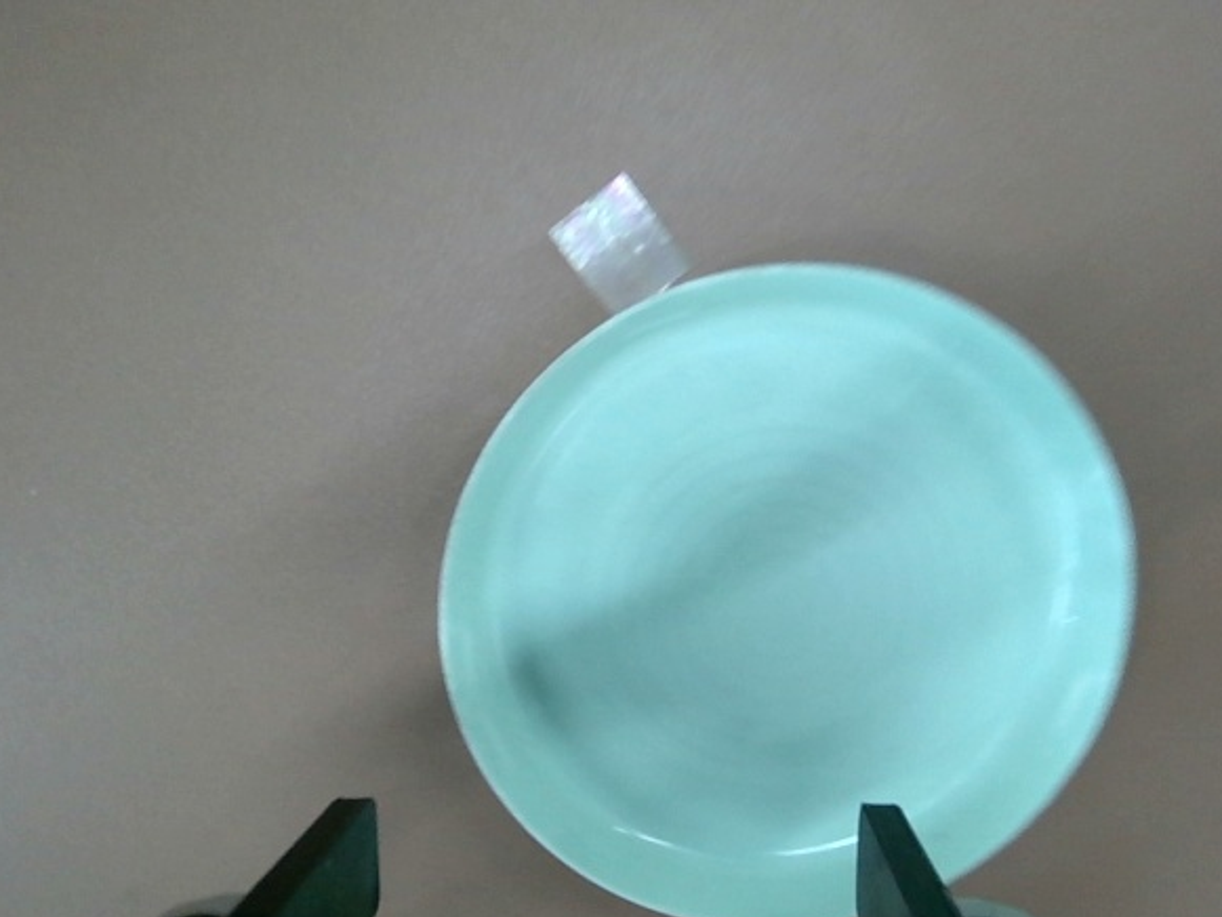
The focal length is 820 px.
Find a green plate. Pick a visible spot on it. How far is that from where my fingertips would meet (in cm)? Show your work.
Where the fingertips would meet: at (620, 822), depth: about 16.4 cm
Green plate: at (787, 556), depth: about 22.9 cm
Forward = object depth - fingertip depth = 22.9 - 16.4 = 6.5 cm
Right of the fingertips: about 4.3 cm
Down from the fingertips: about -5.0 cm
Straight-line distance = sqrt(forward^2 + right^2 + down^2) = sqrt(6.5^2 + 4.3^2 + (-5.0)^2) = 9.3 cm
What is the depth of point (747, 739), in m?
0.24
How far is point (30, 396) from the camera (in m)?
0.21
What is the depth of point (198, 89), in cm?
19.4
